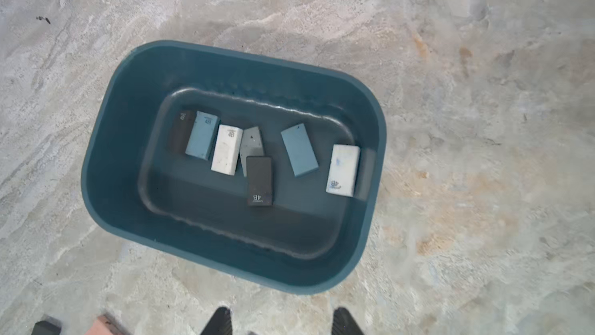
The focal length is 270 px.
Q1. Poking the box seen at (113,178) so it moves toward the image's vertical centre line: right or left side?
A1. left

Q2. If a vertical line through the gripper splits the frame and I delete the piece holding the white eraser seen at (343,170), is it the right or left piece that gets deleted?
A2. right

